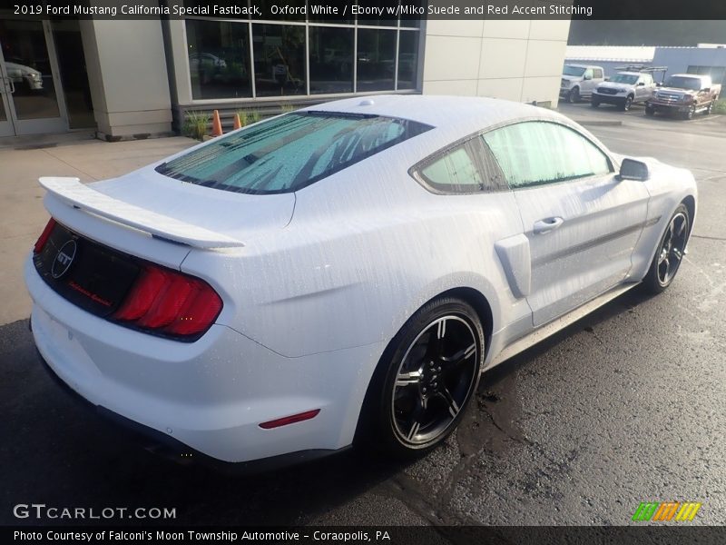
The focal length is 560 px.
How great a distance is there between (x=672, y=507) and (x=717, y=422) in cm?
82

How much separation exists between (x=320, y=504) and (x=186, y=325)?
101cm

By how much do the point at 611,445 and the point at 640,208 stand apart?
5.64 feet

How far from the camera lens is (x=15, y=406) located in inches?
114

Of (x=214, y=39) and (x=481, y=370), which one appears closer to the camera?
(x=481, y=370)

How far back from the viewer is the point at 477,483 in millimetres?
2469

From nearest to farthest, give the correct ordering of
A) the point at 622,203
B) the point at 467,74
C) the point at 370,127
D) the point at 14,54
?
the point at 370,127 → the point at 622,203 → the point at 14,54 → the point at 467,74

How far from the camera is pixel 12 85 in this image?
1105 centimetres

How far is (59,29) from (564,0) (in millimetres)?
16222

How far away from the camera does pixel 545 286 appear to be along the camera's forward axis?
9.96ft

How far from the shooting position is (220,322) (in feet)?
5.93

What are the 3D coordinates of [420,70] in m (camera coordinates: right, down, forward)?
(1.68, -5.87, 16.17)

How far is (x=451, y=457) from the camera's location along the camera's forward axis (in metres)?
2.64

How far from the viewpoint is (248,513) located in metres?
2.27

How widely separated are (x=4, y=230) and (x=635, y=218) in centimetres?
575

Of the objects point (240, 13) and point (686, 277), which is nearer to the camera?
point (686, 277)

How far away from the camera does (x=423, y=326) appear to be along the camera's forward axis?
7.61ft

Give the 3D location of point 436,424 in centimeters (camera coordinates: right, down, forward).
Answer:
(35, 73, 266)

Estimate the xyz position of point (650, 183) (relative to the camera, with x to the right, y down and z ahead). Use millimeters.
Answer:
(1981, -617, 3836)

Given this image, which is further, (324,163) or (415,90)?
(415,90)

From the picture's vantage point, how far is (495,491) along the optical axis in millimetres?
2422

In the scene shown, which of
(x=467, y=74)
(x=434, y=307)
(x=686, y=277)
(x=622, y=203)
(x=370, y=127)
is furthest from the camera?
(x=467, y=74)

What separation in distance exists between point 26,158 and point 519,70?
1554 cm
